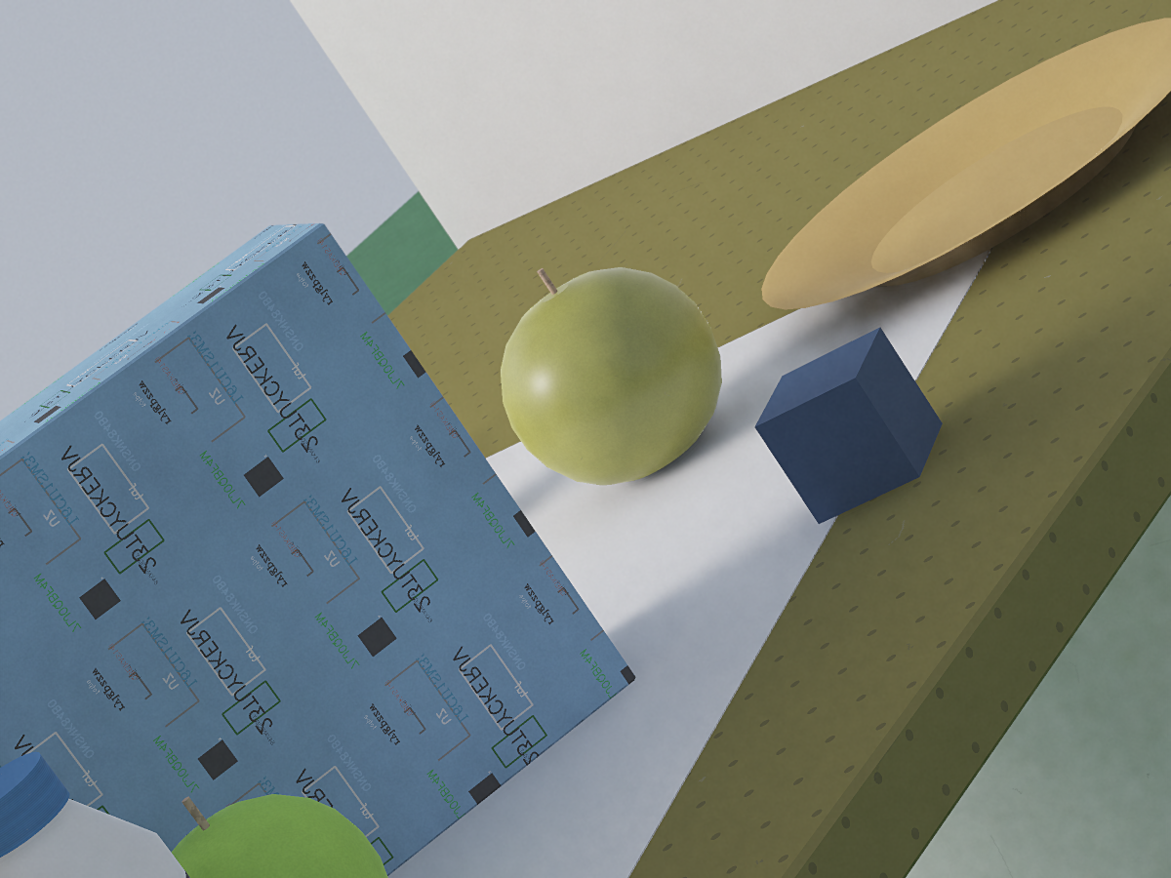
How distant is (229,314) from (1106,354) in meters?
0.275

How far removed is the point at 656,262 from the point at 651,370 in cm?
35.3

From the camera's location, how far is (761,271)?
135.6 cm

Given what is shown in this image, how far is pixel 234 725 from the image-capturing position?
95.1 cm

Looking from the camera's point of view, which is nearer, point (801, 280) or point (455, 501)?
point (455, 501)

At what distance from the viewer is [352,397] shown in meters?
0.957

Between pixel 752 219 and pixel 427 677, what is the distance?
527 millimetres

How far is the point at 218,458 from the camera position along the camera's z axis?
0.945 metres

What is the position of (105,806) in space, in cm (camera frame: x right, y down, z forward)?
(-14.1, 10.8, 93.9)

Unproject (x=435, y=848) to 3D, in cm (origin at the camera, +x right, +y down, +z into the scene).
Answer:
(-4.5, 12.4, 96.7)

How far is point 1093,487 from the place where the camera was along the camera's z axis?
3.030ft

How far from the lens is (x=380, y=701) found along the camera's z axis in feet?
3.167

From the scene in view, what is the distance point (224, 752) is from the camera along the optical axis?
950 millimetres

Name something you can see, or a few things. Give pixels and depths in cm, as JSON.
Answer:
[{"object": "cube", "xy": [849, 425], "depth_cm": 100.1}]

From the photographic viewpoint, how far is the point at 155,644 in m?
0.941

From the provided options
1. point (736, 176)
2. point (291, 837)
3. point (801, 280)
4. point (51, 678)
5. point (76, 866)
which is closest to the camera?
point (76, 866)

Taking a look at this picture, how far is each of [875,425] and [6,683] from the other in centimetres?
27.9
